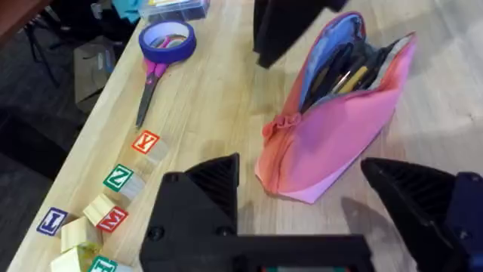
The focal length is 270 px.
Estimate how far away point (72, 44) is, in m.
2.29
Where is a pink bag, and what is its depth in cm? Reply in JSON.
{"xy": [318, 139], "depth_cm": 26.1}
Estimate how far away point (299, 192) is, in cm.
28.4
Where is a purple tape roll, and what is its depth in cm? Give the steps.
Location: (170, 55)
Endpoints: (142, 49), (194, 34)
Size in pixels = sqrt((194 - 142)^2 + (49 - 34)^2) = 54 px
True size ≈ 9.1 cm
Depth = focal length * true size / size in pixels = 270 * 9.1 / 54 = 45.5 cm
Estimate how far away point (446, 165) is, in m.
0.29
